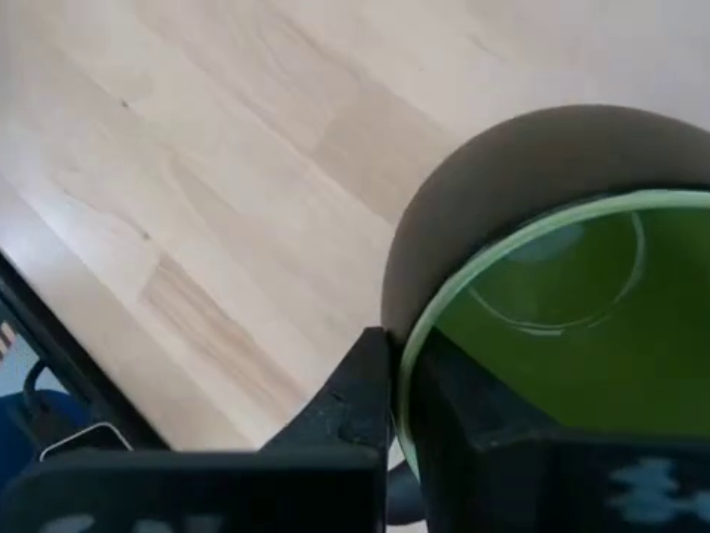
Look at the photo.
Which of these two is further from the camera: the green-inside mug at (583, 296), pixel (471, 270)?
(A) pixel (471, 270)
(B) the green-inside mug at (583, 296)

(B) the green-inside mug at (583, 296)

What's the camera's distance to pixel (349, 206)?
(A) 8.9 centimetres
(B) 22.7 centimetres
(C) 14.2 centimetres

(B) 22.7 centimetres

what depth is pixel (324, 287) at
(A) 23.5 centimetres
(B) 14.9 centimetres

(A) 23.5 centimetres

Find the depth of pixel (147, 502).
(A) 7.7 centimetres
(B) 3.6 centimetres

(B) 3.6 centimetres

Which is more close to camera, pixel (633, 387) or pixel (102, 486)?
(A) pixel (102, 486)
(B) pixel (633, 387)

(A) pixel (102, 486)

If I'm looking through this camera, how far away is pixel (401, 282)?
(A) 21.6 centimetres
(B) 10.0 centimetres

(B) 10.0 centimetres

